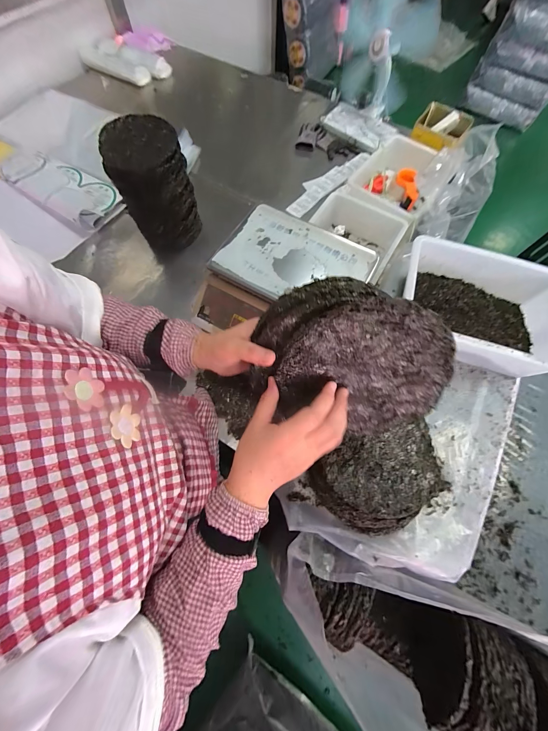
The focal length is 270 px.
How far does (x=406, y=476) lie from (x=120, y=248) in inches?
42.61

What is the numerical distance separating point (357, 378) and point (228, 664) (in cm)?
131.7

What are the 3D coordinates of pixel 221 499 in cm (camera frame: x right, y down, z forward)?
(-5.8, 14.8, 30.3)

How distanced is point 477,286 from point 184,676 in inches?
36.36

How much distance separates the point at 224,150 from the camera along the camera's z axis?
3.869 feet

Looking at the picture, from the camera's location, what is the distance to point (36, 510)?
18.8cm

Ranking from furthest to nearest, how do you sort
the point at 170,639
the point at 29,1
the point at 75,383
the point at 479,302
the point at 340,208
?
1. the point at 29,1
2. the point at 340,208
3. the point at 479,302
4. the point at 170,639
5. the point at 75,383

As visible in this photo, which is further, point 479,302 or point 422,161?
point 422,161

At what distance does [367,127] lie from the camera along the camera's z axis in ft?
3.971

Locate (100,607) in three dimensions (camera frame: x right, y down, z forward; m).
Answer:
(-0.133, 0.185, 0.209)

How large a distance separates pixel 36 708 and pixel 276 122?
1.743 m

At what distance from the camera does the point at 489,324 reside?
671 millimetres

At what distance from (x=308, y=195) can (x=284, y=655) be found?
1.786 m

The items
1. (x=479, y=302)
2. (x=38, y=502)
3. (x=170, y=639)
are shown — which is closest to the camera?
(x=38, y=502)

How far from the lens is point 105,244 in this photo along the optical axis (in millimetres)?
956

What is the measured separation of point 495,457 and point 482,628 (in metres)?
0.315

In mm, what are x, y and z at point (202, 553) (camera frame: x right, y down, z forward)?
(-77, 203, 295)

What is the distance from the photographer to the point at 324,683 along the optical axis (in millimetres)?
1022

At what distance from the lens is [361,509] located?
42.6 centimetres

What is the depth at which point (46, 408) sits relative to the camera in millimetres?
217

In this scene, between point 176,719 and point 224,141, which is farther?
point 224,141

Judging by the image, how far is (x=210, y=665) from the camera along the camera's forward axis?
1.028m
